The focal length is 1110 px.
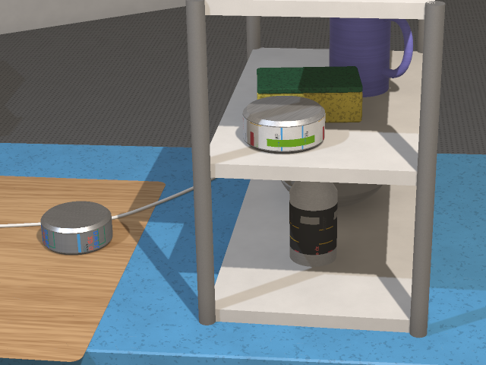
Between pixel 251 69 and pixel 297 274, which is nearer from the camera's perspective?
pixel 297 274

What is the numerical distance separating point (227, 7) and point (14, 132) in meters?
2.590

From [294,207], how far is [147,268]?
0.622ft

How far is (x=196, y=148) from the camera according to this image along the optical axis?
3.576ft

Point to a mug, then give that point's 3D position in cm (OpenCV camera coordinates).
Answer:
(368, 50), at (14.1, -14.8, 125.1)

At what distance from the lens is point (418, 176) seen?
1.072 m

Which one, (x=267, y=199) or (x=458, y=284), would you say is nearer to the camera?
(x=458, y=284)

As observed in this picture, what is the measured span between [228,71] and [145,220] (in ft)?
8.786

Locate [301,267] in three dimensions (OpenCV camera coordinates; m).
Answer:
(0.065, 0.095, 1.252)

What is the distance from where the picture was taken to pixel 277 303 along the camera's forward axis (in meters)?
1.180

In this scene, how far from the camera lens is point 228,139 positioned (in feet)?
3.812

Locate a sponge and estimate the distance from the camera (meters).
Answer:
(317, 87), 1.183 meters

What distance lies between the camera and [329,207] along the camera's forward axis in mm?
1229

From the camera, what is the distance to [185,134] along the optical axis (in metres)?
3.485

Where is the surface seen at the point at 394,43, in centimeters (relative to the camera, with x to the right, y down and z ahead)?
(58.9, -53.9, 432.1)

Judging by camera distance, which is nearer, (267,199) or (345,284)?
(345,284)

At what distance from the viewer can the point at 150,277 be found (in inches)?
49.89

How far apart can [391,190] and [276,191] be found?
0.149 metres

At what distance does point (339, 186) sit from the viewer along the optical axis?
144.2cm
